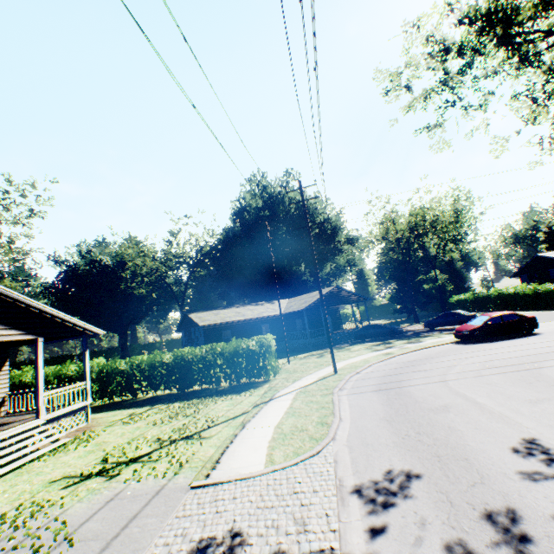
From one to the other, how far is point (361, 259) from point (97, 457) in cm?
6981

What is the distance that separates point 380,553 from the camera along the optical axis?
3.88 meters

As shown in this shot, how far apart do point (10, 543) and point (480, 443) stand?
1007cm

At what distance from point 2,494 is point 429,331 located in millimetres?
32156

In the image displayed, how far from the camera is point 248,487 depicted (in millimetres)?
5973

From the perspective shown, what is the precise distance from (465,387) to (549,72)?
1471 cm

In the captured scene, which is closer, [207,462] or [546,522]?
[546,522]

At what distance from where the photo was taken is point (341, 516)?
471cm

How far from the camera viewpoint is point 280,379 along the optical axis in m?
16.6

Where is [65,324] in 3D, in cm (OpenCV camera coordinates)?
(-1052, 235, 1377)

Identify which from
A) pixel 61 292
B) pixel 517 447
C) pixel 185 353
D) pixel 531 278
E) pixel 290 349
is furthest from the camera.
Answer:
pixel 61 292

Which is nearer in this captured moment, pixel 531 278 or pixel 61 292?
pixel 531 278

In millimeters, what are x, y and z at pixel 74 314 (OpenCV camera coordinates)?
(-39274, 7285, 53594)

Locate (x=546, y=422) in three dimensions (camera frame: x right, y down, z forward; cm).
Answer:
(654, 354, 672)

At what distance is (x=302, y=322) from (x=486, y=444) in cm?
3047

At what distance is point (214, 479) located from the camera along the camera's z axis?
6.46 m

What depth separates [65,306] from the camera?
5388 centimetres

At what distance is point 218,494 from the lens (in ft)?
19.5

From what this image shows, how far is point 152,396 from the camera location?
18.6m

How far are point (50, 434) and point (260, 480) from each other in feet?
34.7

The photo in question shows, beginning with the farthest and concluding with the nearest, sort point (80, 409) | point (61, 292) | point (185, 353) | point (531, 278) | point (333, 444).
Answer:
point (61, 292), point (531, 278), point (185, 353), point (80, 409), point (333, 444)

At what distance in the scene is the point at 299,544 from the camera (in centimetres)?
425

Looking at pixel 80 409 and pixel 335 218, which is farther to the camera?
pixel 335 218
